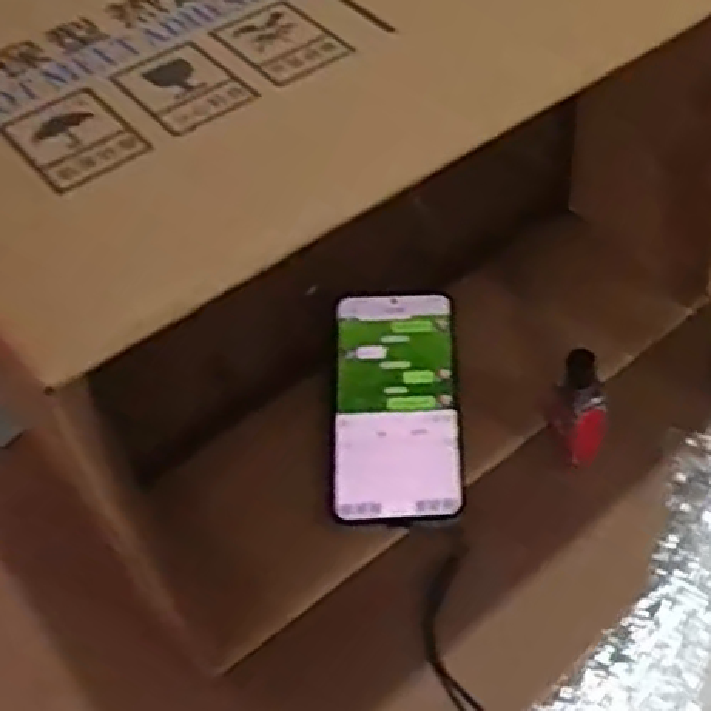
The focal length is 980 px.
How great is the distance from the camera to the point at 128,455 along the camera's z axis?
0.668m

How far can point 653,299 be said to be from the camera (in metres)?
0.621

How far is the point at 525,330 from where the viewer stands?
622 millimetres

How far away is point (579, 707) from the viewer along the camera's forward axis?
1.538ft

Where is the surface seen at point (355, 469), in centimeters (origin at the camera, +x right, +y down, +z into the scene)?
(0.3, 6.7, 58.4)

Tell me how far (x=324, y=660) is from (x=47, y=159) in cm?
28.5

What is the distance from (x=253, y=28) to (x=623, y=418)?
1.013ft

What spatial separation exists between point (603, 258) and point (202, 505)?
0.957ft

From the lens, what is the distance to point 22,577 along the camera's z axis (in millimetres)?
589

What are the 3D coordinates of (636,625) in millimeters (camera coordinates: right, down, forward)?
(143, 138, 482)

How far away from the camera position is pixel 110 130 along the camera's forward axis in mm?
445

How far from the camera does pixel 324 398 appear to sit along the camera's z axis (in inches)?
23.90

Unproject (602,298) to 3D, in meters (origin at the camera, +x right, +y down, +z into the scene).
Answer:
(0.162, -0.037, 0.623)

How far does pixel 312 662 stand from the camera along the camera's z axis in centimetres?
53.9

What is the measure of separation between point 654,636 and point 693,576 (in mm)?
37

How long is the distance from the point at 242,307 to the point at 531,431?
0.212m

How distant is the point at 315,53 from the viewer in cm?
46.6
